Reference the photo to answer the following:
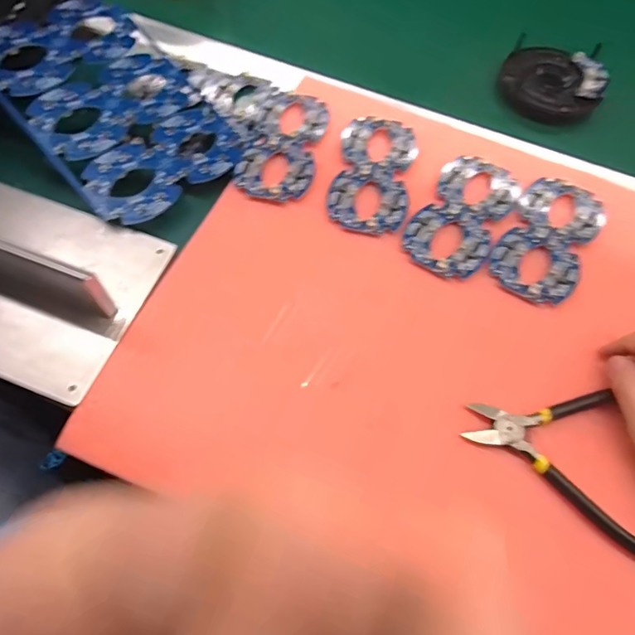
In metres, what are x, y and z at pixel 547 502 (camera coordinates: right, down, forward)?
(0.145, 0.117, 0.304)

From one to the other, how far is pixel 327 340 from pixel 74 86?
0.992ft

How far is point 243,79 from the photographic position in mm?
476

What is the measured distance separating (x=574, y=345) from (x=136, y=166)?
0.37 metres

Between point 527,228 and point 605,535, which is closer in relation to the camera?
point 605,535

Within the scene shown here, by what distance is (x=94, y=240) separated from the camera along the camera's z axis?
38.3 centimetres

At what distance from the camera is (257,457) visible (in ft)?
1.02

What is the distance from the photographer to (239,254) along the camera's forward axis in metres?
0.38

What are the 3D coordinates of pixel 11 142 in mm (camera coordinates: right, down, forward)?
(-273, -156, 429)

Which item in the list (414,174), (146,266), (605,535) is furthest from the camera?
(414,174)

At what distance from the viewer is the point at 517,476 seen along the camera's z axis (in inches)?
12.11

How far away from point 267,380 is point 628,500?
0.25 meters

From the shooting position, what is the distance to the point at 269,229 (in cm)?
38.9

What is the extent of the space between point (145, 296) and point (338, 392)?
0.16 metres

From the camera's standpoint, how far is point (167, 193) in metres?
0.39

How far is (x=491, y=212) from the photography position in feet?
1.32

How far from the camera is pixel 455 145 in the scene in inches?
17.14

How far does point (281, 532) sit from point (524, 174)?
352 mm

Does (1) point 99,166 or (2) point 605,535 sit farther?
(1) point 99,166

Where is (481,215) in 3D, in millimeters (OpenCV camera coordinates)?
(136, -85, 399)

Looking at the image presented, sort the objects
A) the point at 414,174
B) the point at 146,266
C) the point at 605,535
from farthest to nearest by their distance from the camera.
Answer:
the point at 414,174 → the point at 146,266 → the point at 605,535

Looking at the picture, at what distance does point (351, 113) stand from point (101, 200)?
234 millimetres

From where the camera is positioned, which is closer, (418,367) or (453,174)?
(418,367)
